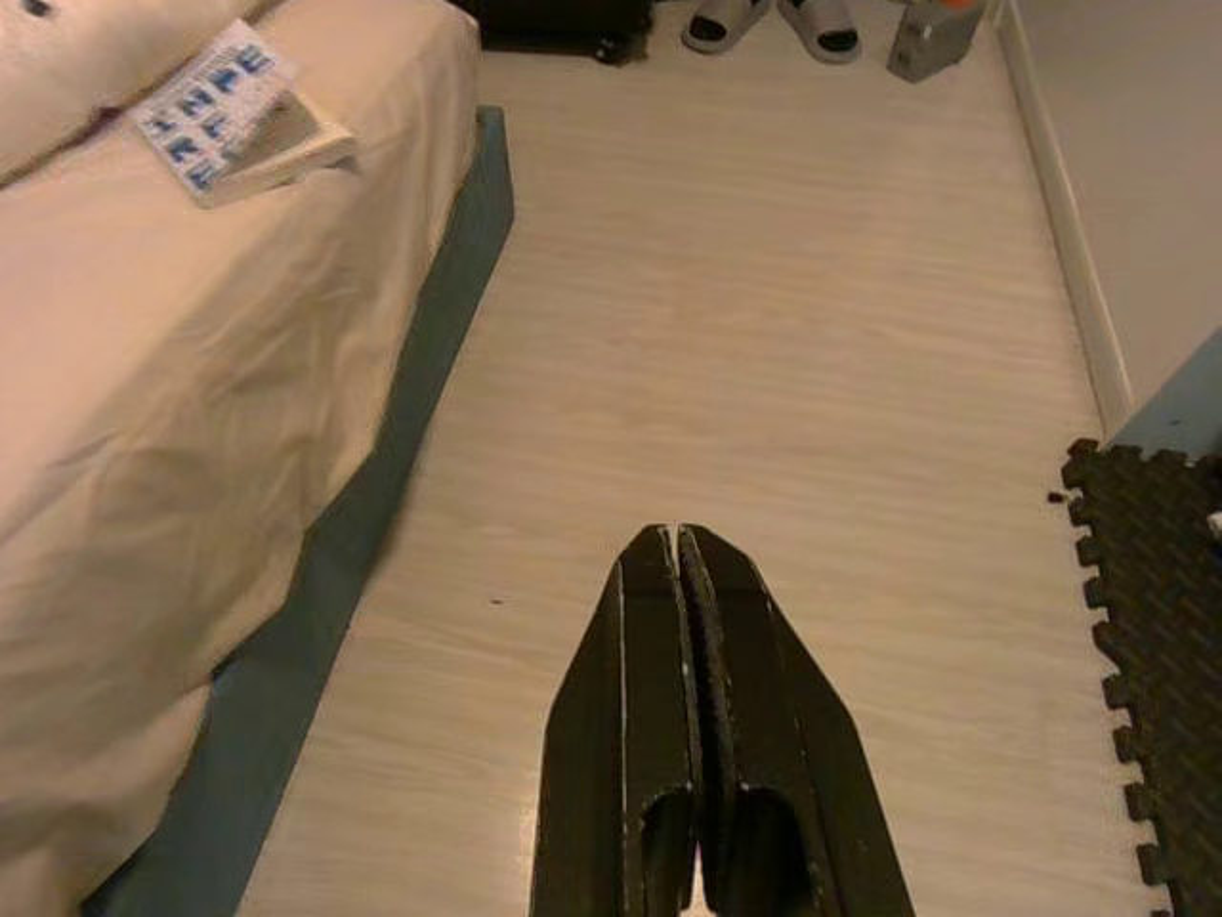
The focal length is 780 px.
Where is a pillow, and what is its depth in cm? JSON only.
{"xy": [79, 58], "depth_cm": 68.5}
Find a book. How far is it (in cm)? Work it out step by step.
Position in the image: (231, 128)
Endpoints: (180, 183), (293, 88)
Span in the image = √((293 − 180)² + (183 − 88)²) = 148 px
Physical span ≈ 13.2 cm
Distance = focal length × physical span / span in the image = 780 × 13.2 / 148 = 69.6 cm
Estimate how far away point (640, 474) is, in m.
0.985
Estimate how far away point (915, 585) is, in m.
0.899
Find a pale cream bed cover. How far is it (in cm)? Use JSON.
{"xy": [197, 358], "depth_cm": 55.0}
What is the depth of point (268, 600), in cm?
63.5
